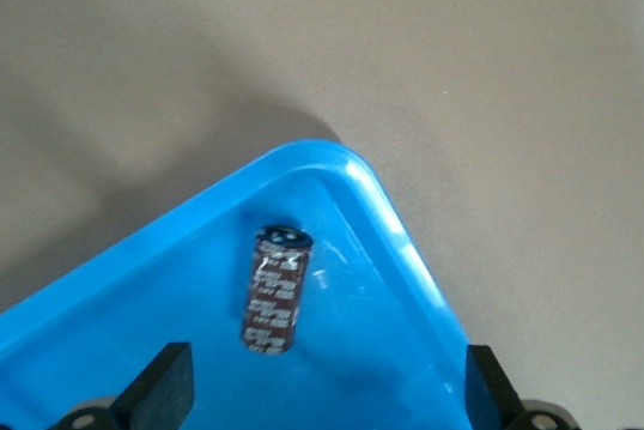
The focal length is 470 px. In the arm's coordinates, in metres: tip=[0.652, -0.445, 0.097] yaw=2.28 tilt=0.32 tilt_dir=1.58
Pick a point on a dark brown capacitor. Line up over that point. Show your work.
Dark brown capacitor: pixel (274, 291)
Going straight down, the gripper lands at: (302, 281)
Offset right in the image: about -0.014 m
Offset up in the image: about -0.004 m
Image right, in the arm's axes = (cos(yaw), sin(yaw)) = (cos(2.28), sin(2.28)) = (-0.651, 0.759)
Image up, in the arm's axes = (-sin(yaw), cos(yaw)) = (-0.759, -0.651)
Move = offset right * image right + offset up * image up = -0.014 * (-0.651, 0.759) + (-0.004) * (-0.759, -0.651) = (0.012, -0.008) m
Target = tip + move = (0.652, -0.445) + (0.012, -0.008) = (0.664, -0.453) m
Length of the move = sqrt(0.012^2 + (-0.008)^2) = 0.014 m
Lined up before the move (within 0.02 m)? 0.014 < 0.02, so yes
